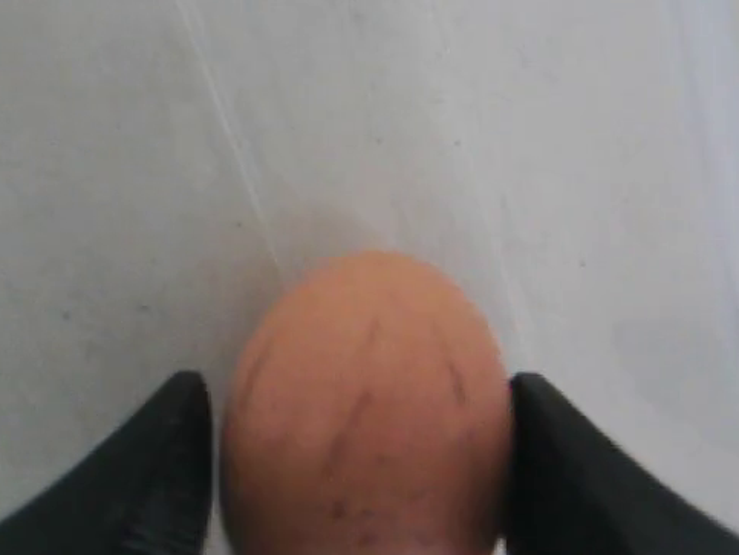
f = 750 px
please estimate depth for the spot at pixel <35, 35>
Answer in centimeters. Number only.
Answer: 11.1
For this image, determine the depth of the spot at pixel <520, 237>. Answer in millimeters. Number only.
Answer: 144
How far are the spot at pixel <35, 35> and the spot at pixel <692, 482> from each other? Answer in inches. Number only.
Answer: 6.1
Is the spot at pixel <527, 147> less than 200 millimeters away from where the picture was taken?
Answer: yes
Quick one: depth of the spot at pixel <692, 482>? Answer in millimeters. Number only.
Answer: 169
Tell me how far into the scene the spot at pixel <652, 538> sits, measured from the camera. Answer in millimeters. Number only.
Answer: 77
